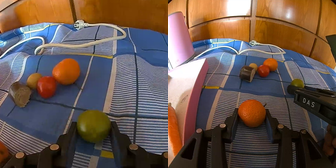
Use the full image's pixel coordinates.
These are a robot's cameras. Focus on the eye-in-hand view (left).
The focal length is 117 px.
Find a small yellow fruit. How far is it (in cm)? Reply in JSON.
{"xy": [33, 80], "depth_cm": 15.3}
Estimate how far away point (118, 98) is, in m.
0.142
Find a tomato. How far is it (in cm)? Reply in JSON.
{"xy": [46, 86], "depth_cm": 14.7}
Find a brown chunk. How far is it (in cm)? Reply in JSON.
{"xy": [20, 95], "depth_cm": 13.7}
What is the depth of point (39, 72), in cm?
18.4
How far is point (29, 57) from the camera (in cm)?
20.2
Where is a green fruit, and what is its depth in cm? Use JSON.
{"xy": [93, 128], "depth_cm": 9.9}
